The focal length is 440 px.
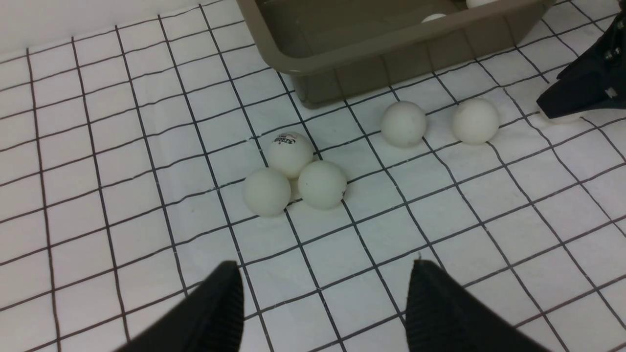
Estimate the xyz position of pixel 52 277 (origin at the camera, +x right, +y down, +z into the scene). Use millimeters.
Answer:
(-204, 75, 346)

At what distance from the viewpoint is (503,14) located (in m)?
0.362

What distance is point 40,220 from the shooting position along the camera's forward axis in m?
0.372

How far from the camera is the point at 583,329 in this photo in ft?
1.043

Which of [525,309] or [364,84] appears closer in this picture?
[525,309]

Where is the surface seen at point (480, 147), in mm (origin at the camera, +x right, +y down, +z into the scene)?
(149, -31, 399)

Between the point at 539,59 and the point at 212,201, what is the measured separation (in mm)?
355

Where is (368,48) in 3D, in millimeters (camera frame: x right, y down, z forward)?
(41, -103, 342)

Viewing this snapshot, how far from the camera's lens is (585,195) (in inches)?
14.66

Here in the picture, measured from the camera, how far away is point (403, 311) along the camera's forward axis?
327 mm

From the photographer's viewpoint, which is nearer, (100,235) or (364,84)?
(100,235)

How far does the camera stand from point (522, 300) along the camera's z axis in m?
0.329

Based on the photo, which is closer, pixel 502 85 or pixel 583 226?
pixel 583 226

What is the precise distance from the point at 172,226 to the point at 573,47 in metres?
0.437

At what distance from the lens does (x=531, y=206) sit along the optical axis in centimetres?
36.8

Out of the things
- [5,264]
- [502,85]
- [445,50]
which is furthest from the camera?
[502,85]

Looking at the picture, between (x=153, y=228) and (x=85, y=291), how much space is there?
6.7 cm

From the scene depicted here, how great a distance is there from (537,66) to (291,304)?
341 mm

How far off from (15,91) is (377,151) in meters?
0.369

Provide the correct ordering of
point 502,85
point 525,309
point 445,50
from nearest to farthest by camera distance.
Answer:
1. point 525,309
2. point 445,50
3. point 502,85

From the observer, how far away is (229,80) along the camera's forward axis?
450mm

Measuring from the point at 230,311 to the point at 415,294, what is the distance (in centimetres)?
4.5

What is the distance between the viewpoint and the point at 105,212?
0.375 meters
